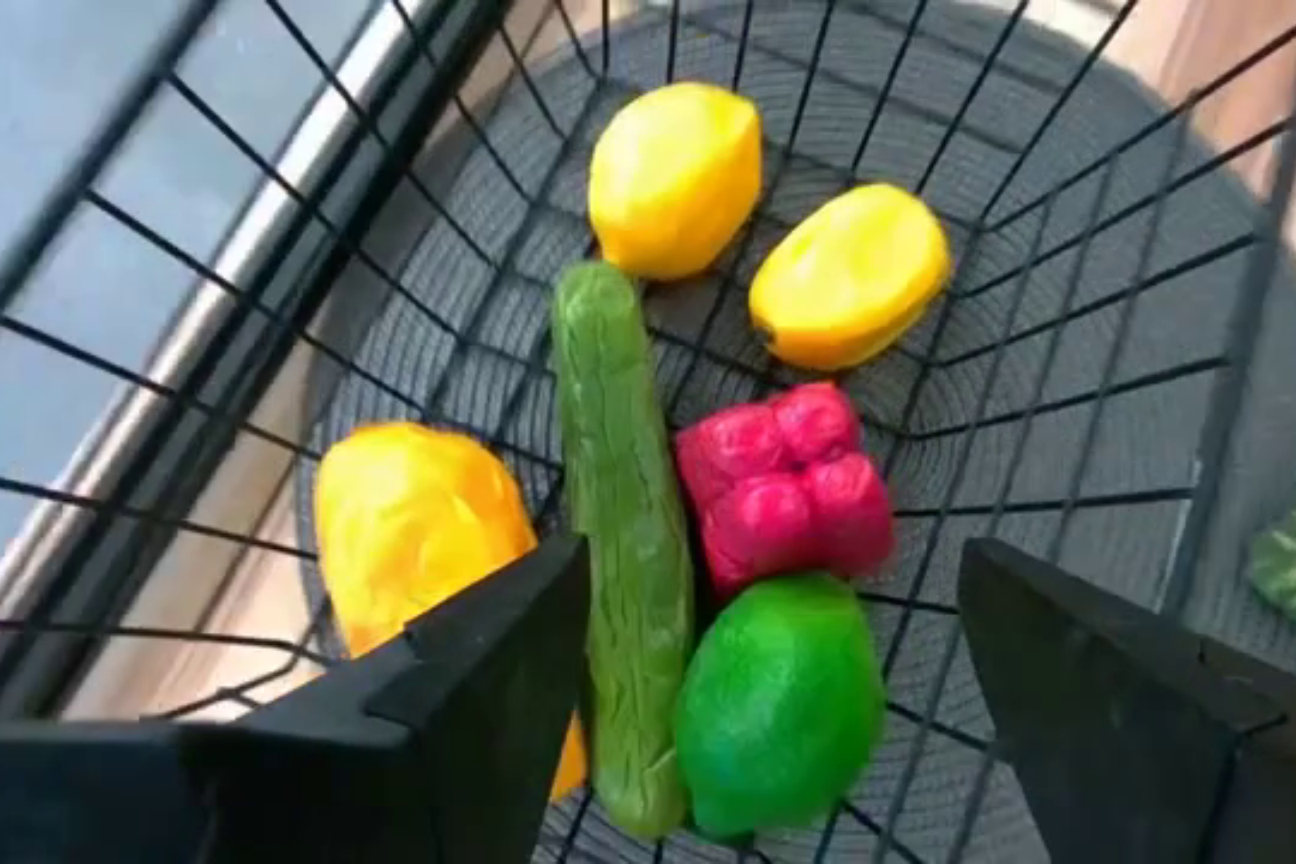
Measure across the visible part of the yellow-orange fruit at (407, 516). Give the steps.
Actual size ≈ 5.2 cm
Opposite edges: (319, 561), (504, 468)
Size in the image = √((504 − 319)² + (561 − 468)²) = 207 px
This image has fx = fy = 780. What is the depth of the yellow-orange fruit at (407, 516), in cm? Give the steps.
Distance from the camera = focal length × actual size / size in the image = 780 × 5.2 / 207 = 19.6 cm
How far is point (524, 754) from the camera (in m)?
0.08
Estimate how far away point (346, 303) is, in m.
0.27
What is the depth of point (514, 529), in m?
0.21
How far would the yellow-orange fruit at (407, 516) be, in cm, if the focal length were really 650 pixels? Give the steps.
Distance from the camera = focal length × actual size / size in the image = 650 × 5.2 / 207 = 16.3 cm
